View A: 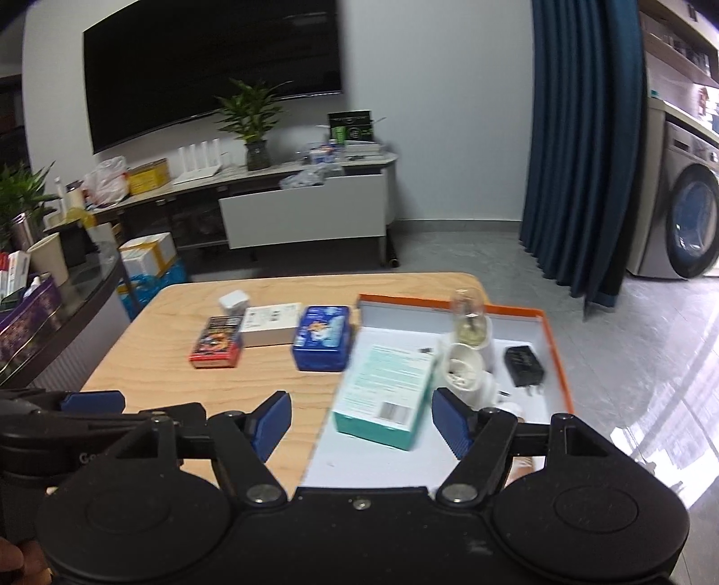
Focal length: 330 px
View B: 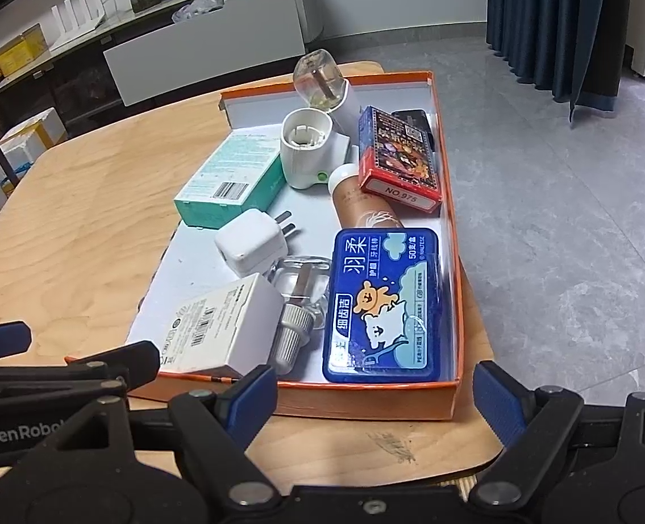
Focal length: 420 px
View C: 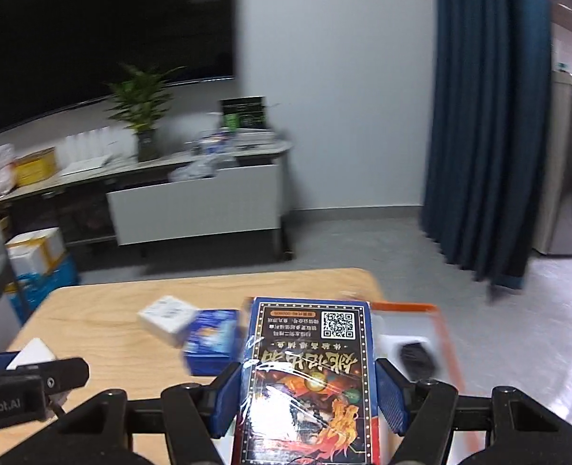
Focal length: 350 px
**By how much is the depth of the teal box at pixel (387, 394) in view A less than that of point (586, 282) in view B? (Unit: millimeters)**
396 mm.

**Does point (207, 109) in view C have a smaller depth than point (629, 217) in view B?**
Nope.

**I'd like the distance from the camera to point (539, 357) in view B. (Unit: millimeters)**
627 mm.

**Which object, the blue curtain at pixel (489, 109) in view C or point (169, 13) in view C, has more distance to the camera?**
Point (169, 13) in view C.

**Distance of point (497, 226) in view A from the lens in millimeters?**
1672 mm.

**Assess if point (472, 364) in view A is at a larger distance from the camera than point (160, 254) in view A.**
Nope.

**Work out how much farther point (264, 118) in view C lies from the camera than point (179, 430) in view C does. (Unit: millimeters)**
1399 mm.

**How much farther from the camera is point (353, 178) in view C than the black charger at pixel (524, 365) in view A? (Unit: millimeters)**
1397 mm.

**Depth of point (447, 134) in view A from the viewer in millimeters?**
1394 mm.

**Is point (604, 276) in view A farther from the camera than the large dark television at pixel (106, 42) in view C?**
Nope.

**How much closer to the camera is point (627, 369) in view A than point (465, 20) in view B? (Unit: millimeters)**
705 mm.

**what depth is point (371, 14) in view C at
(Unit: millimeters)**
1374 mm.

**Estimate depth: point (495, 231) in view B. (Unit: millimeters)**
822 mm.

